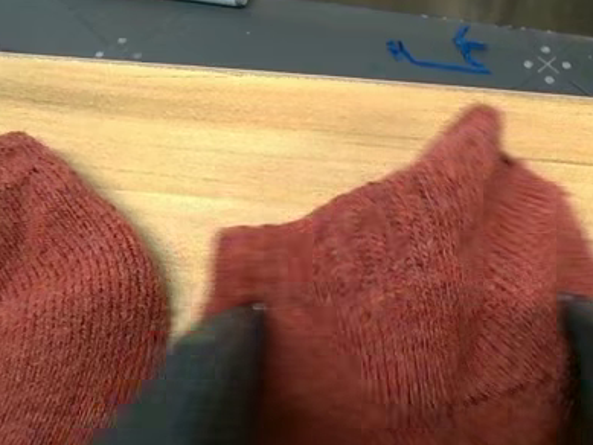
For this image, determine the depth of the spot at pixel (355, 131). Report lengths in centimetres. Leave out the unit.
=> 13.6
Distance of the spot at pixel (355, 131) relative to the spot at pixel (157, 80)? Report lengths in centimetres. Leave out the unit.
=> 5.2
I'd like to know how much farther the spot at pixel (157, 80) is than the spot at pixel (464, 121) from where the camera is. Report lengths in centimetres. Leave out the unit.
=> 2.5
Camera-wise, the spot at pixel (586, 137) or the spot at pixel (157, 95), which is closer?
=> spot at pixel (586, 137)
